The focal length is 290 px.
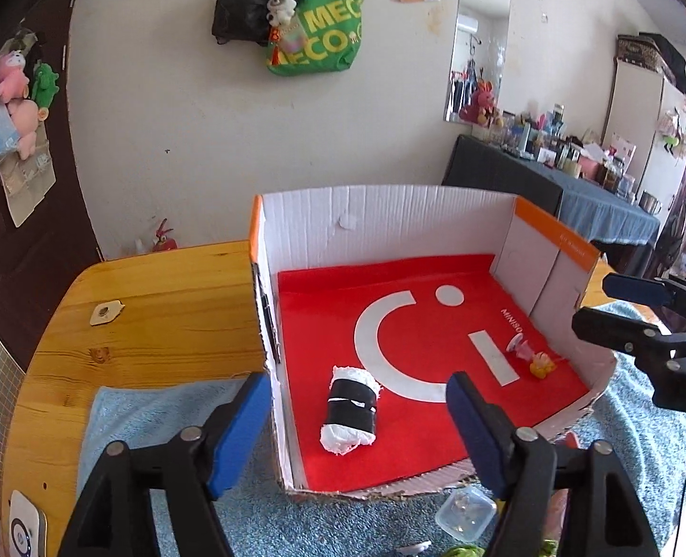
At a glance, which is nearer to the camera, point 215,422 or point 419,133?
point 215,422

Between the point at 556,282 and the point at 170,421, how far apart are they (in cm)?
37.5

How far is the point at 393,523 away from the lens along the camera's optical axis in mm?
132

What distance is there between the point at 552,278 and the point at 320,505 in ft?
0.97

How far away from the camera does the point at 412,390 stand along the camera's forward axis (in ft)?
0.70

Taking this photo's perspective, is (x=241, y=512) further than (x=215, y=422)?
Yes

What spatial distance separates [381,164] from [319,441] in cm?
119.0

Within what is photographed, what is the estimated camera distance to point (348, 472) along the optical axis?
161mm

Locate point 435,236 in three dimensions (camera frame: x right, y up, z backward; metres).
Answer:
(0.095, 0.044, -0.287)

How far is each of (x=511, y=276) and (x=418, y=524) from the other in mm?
283

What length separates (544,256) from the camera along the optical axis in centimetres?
25.5

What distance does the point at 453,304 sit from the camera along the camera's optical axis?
0.29 meters

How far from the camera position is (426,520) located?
13.2 centimetres

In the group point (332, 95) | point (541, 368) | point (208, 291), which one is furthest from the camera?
point (332, 95)

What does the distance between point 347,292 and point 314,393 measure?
11.9 centimetres

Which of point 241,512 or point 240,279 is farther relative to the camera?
point 240,279

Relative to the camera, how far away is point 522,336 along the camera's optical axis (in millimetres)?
256

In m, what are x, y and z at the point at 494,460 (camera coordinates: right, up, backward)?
(0.042, -0.050, -0.060)

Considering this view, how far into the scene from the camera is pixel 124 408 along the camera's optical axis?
16.5cm

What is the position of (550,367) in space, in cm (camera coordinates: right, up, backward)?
(19.9, -8.4, -21.6)

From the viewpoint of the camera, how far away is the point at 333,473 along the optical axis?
16.0 centimetres

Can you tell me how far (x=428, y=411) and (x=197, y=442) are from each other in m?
0.18

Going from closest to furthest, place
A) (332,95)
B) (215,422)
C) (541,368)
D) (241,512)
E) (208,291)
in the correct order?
(215,422), (241,512), (541,368), (208,291), (332,95)
